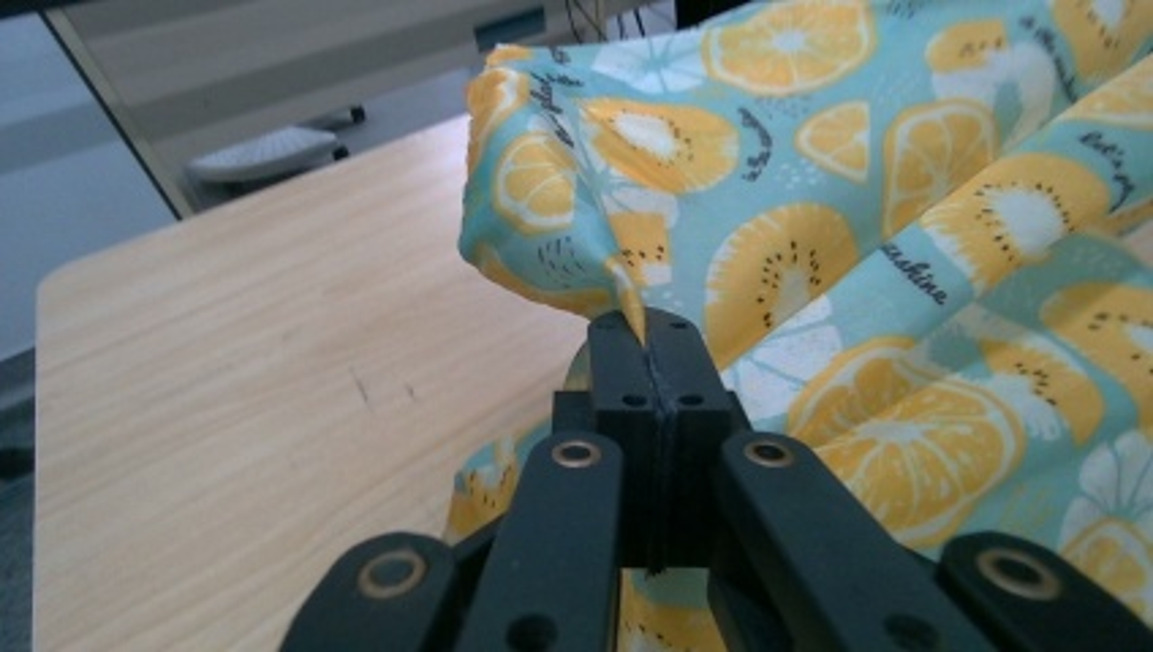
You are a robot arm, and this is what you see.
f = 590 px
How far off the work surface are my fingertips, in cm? Around 13 centimeters.
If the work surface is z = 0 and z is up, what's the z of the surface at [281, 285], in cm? Around 0 centimeters.
